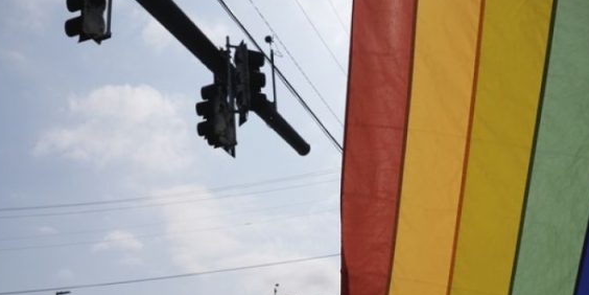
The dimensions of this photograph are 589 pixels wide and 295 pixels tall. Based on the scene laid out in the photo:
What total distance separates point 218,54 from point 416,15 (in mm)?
6597

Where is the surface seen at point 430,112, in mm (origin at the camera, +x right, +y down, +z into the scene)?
(691, -177, 3469)

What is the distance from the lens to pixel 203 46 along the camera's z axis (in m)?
9.26

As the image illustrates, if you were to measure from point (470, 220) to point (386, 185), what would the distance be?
46cm

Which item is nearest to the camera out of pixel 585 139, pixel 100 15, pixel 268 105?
pixel 585 139

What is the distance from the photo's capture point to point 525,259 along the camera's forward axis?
3354 mm

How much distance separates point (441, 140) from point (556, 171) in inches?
23.0

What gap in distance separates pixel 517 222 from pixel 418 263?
54 centimetres

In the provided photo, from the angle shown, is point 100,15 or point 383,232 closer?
point 383,232

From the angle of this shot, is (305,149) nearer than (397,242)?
No

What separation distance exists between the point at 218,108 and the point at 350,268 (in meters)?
6.93

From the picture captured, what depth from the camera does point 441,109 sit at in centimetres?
347

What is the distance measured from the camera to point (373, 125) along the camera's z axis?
3.50 m

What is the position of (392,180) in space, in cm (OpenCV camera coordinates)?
(50, 17, 349)

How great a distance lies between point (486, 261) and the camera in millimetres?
3396

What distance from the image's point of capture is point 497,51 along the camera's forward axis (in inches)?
135

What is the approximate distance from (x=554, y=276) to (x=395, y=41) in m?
1.42

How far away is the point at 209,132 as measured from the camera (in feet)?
33.4

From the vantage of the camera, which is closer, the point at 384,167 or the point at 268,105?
the point at 384,167

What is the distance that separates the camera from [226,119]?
1032 centimetres

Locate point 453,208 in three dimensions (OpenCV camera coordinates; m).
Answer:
(0.81, 0.31, 3.46)

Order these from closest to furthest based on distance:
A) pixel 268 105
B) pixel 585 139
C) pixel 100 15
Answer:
pixel 585 139
pixel 100 15
pixel 268 105

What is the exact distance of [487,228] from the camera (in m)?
3.39
